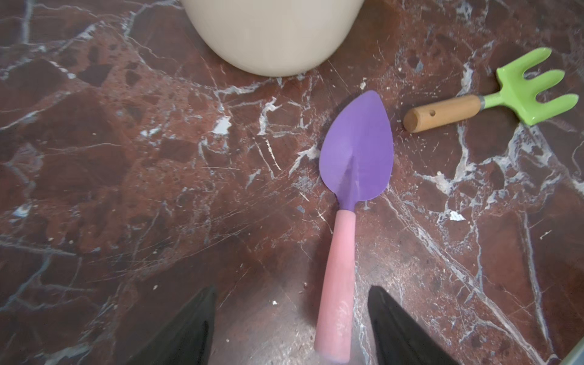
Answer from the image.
The estimated depth of the spot at pixel x=112, y=100 from the camera is 19cm.
Going straight from the spot at pixel x=392, y=234 to the spot at pixel x=112, y=100 covers 29cm.
Between the spot at pixel x=299, y=346 and the spot at pixel x=424, y=52, the lens is nearest to the spot at pixel x=299, y=346.
Relative to the camera, the spot at pixel x=392, y=234 sits at a depth of 20cm.
The distance from the spot at pixel x=424, y=52 to the spot at pixel x=256, y=259 is 29cm.
Looking through the camera, the spot at pixel x=526, y=102 is about 24cm away.
